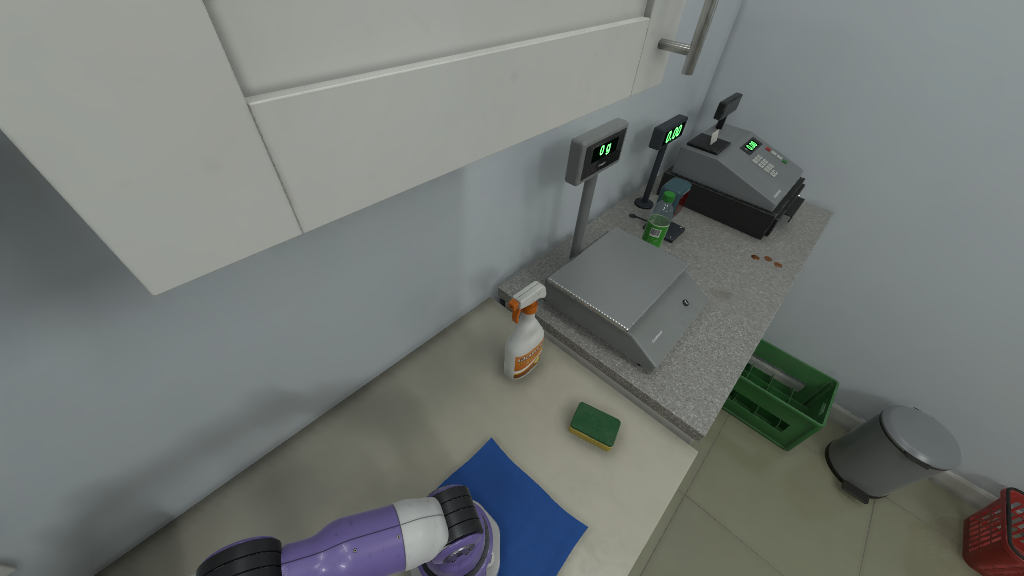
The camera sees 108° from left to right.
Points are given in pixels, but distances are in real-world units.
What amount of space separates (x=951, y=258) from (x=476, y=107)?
1.828 m

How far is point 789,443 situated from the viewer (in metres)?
1.676

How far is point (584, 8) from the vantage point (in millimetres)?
292

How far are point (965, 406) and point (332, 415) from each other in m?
2.248

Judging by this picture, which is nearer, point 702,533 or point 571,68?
point 571,68

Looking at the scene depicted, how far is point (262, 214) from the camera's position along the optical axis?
0.188m

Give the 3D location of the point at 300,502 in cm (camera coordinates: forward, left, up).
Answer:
(68.7, 39.0, -39.5)

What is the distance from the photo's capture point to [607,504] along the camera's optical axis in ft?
2.329

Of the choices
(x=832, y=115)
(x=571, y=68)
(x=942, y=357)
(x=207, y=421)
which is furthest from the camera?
(x=942, y=357)

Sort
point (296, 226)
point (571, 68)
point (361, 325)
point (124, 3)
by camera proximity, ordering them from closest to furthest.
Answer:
1. point (124, 3)
2. point (296, 226)
3. point (571, 68)
4. point (361, 325)

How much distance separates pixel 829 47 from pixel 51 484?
81.84 inches

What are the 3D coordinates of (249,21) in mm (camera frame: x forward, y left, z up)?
(153, 108, 109)

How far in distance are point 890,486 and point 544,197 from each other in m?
1.833

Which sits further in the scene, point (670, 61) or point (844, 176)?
point (844, 176)

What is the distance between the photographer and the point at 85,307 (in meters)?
0.418

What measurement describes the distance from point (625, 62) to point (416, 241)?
1.657 feet

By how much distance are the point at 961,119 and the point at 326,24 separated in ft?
5.717

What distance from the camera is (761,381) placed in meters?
1.837

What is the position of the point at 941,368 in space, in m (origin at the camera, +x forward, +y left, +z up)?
(1.439, -1.658, -0.311)

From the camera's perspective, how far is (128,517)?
0.593 meters

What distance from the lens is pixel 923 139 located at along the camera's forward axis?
1179 millimetres

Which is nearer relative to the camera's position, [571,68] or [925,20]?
[571,68]

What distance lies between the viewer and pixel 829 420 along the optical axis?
1.838m
